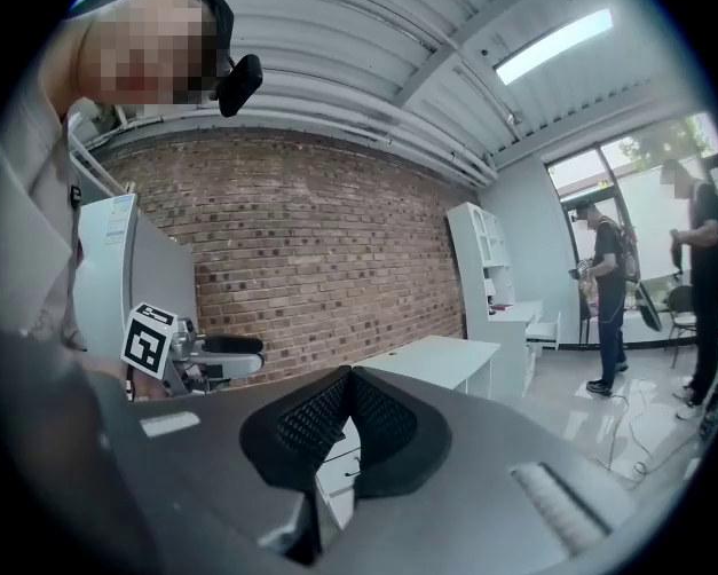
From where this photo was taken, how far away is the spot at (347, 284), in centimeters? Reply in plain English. Relative to the camera, the spot at (347, 284) sits at a depth of 110.6 cm.
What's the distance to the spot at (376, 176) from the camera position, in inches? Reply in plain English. The spot at (376, 176) appears at a camera distance of 51.9 in.
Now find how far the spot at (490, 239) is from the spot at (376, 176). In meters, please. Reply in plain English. The spot at (376, 176) and the spot at (490, 239) are 1.396 m apart.
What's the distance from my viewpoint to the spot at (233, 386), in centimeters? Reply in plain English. The range from the camera to the spot at (233, 386) is 74.0 cm.
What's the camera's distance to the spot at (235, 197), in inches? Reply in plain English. Relative to the camera, the spot at (235, 197) sits at a depth of 32.5 in.
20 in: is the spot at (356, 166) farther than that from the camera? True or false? True
